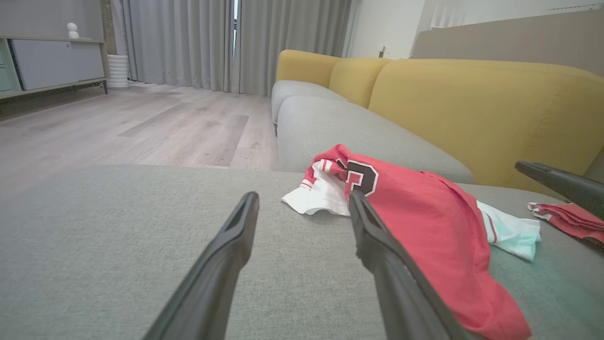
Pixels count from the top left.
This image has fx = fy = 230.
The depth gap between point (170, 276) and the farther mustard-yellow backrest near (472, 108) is 58.7 centimeters.
